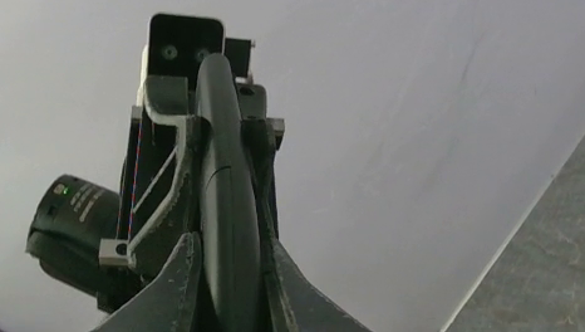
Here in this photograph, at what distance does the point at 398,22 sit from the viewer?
73.6 cm

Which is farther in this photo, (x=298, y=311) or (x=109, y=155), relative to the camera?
(x=109, y=155)

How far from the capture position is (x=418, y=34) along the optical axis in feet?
2.433

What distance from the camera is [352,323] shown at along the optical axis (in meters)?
0.089

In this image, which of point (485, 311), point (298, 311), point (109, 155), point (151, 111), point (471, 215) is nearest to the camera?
point (298, 311)

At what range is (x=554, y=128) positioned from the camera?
0.779 meters

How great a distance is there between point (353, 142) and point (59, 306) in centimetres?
49.4

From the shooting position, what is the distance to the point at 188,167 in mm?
166

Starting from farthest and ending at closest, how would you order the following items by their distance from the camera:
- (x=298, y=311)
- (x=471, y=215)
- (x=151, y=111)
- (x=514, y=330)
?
(x=471, y=215), (x=514, y=330), (x=151, y=111), (x=298, y=311)

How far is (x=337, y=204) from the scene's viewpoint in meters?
0.778

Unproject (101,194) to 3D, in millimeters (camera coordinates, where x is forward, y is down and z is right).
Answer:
(317, 17, -115)

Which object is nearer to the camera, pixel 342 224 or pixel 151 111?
pixel 151 111

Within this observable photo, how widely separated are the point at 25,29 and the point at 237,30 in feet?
0.927

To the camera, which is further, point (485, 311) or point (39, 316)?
point (39, 316)

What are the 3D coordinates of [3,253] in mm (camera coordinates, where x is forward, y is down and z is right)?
(755, 128, -425)

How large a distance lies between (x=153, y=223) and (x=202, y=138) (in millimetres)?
48

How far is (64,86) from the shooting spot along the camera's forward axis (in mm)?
716

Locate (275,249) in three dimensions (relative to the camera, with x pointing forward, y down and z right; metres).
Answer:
(0.130, 0.020, -0.004)

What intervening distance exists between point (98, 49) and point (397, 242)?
49.5 centimetres

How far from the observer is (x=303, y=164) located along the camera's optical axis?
76.3 centimetres

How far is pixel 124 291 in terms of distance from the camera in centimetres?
32.2

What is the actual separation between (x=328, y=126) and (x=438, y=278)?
0.918 ft

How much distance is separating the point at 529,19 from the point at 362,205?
1.076ft
